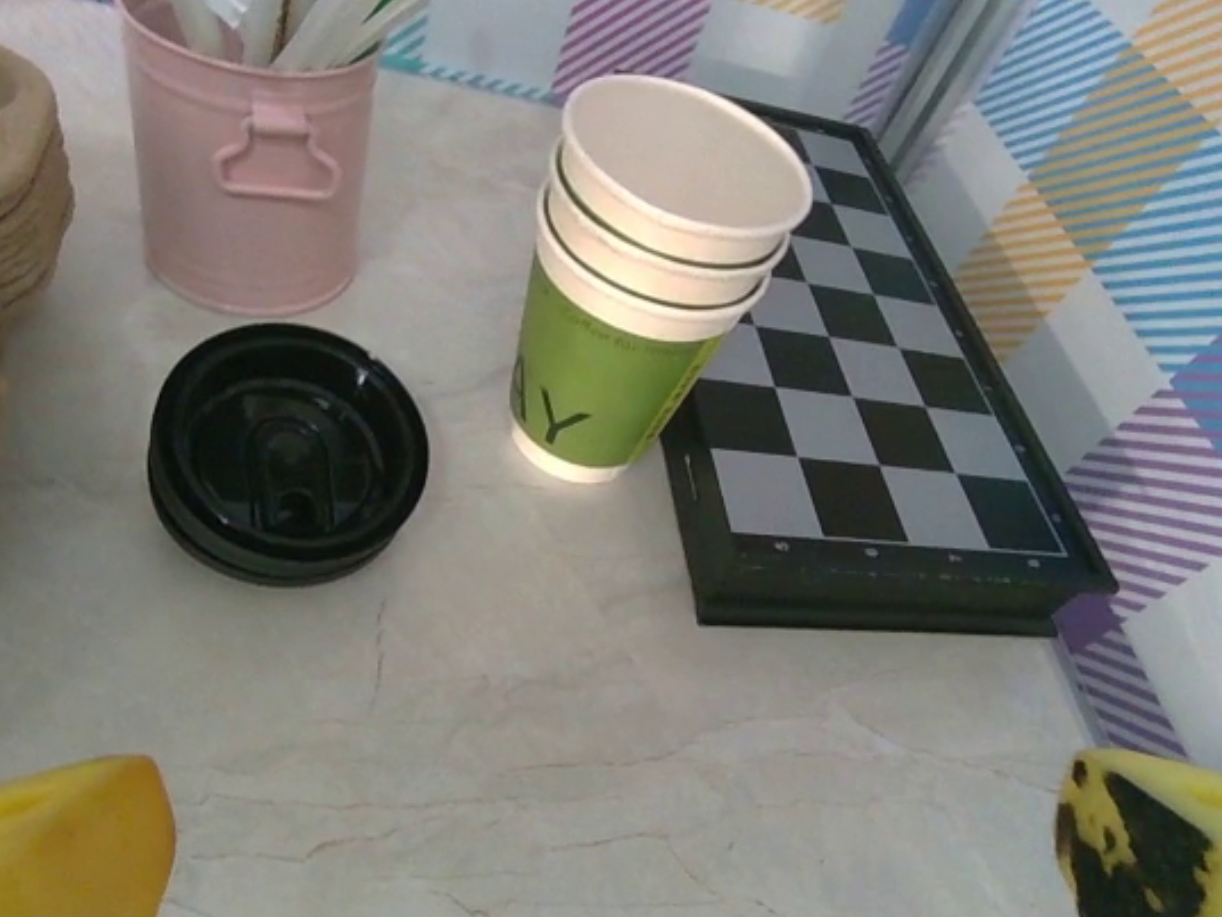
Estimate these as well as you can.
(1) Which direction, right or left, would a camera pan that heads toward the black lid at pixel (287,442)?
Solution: left
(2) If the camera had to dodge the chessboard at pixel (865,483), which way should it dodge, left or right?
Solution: left
